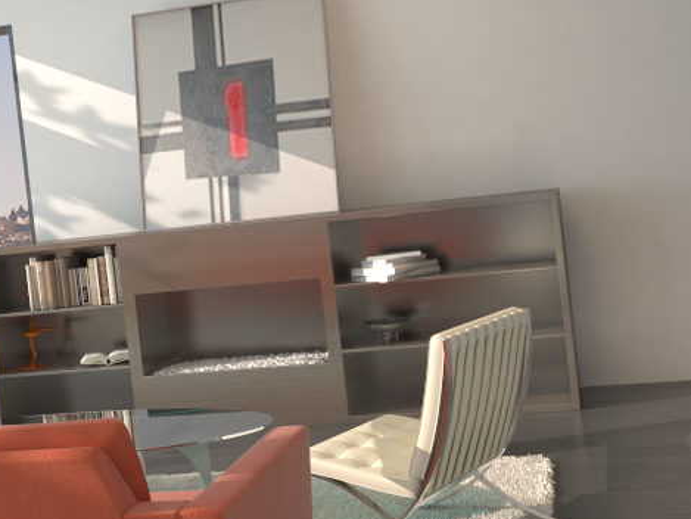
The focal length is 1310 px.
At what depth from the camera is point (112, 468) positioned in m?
3.21

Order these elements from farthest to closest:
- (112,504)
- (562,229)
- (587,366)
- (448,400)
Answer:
(587,366) → (562,229) → (448,400) → (112,504)

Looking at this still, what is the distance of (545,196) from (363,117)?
4.45 feet

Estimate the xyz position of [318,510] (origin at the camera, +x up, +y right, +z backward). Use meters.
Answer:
(-1.01, -0.11, -5.31)

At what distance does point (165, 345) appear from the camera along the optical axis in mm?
7498

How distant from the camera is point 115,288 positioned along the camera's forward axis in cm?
758

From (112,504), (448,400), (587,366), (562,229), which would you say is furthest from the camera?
(587,366)

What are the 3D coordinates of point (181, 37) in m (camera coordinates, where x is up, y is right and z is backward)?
(1.35, -0.99, -7.84)

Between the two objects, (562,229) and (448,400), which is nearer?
(448,400)

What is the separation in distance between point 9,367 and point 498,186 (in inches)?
124

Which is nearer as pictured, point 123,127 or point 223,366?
point 223,366

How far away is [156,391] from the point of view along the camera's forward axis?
7.52 m

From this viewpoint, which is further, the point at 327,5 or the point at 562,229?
the point at 327,5

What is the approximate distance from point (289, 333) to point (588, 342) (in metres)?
1.75

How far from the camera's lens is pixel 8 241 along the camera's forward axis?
842 cm

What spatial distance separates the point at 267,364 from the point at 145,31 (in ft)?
7.19

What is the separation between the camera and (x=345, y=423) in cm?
733

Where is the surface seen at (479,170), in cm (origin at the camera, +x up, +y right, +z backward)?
(53, 78, -776)

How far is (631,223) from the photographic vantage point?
7.63m

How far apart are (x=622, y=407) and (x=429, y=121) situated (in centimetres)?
198

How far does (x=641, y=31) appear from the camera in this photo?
7523mm

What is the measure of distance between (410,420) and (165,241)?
267cm

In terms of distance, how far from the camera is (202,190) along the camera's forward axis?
7.72 metres
